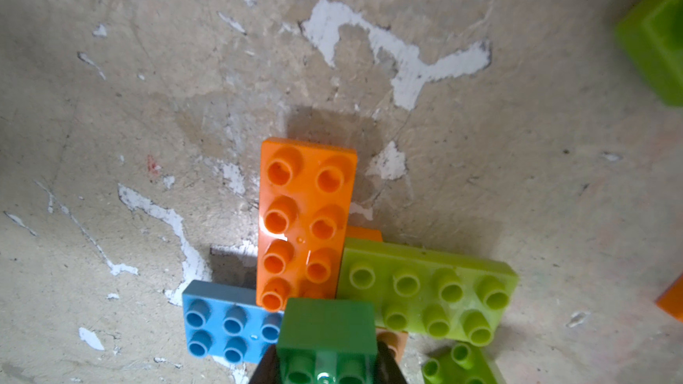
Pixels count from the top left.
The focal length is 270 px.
In top-left-origin pixel coordinates, would checking whether the y of the orange brick at (307, 172) is below the y of the blue brick at (231, 329) numerically return true? Answer in JSON.
Answer:
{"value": "yes"}
Would shifting the blue brick at (231, 329) to the left, in the camera's view, reduce its clearance from the lime green brick at (438, 294)? Answer in JSON.
Answer:
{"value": "no"}
If this photo were rotated 90 degrees clockwise, would the blue brick at (231, 329) be above or below the lime green brick at (438, 294)? Answer in JSON.
Answer:
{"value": "above"}
In top-left-origin pixel coordinates, would checking whether the y of the orange brick at (307, 172) is below the y of the lime green brick at (438, 294) numerically return true? Answer in JSON.
Answer:
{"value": "yes"}
